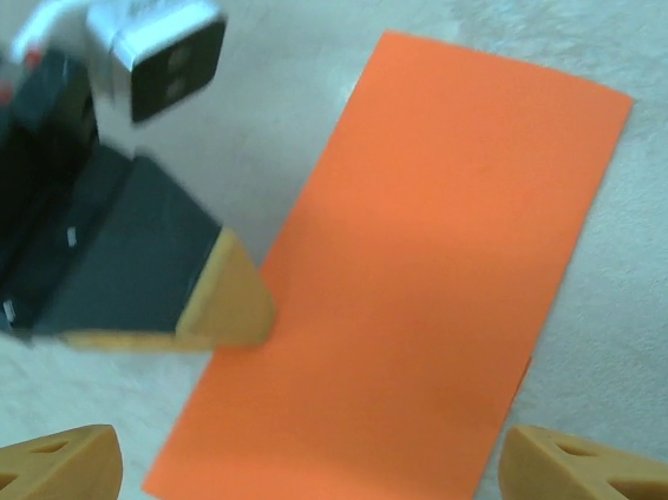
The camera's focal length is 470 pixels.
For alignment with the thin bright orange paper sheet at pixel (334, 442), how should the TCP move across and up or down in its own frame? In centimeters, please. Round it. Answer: Move 1 cm right and 6 cm down.
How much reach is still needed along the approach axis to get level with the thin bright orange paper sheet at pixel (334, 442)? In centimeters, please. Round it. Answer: 6 cm or so.
